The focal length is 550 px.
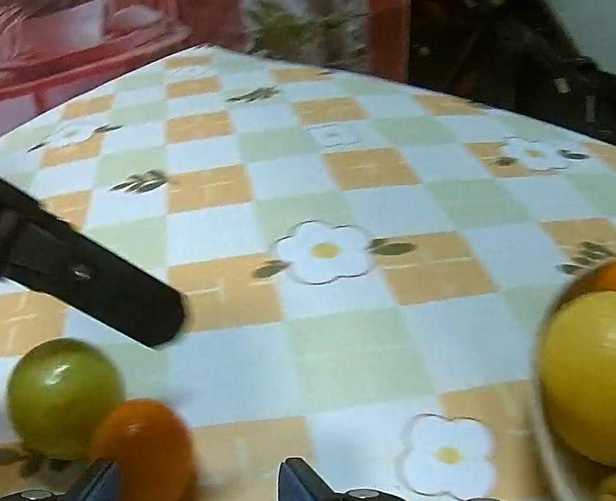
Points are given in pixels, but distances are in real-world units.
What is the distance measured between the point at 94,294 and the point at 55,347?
76 millimetres

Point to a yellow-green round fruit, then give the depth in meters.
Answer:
(65, 398), 0.168 meters

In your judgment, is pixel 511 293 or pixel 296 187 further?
pixel 296 187

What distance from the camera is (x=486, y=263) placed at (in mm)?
275

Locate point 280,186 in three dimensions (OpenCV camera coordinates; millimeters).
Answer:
(-16, -40, 344)

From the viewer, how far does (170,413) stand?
165 millimetres

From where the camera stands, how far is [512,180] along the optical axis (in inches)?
13.58

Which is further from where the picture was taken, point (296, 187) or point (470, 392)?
point (296, 187)

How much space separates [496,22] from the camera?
1021 millimetres

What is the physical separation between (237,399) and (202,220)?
5.33 inches

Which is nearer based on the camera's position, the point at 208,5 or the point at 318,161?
the point at 318,161

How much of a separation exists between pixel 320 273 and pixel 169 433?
0.432ft

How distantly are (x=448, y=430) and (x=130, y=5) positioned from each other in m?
0.897

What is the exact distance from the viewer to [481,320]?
0.242 meters

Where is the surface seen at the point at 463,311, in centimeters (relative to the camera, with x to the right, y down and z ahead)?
(7.2, 2.6, 24.7)

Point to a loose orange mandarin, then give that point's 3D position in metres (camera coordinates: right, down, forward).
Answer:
(146, 465), at (-0.048, 0.064, 0.152)

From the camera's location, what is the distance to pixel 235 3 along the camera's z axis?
95.2 cm

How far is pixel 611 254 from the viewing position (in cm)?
28.0

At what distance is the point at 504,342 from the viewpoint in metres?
0.230
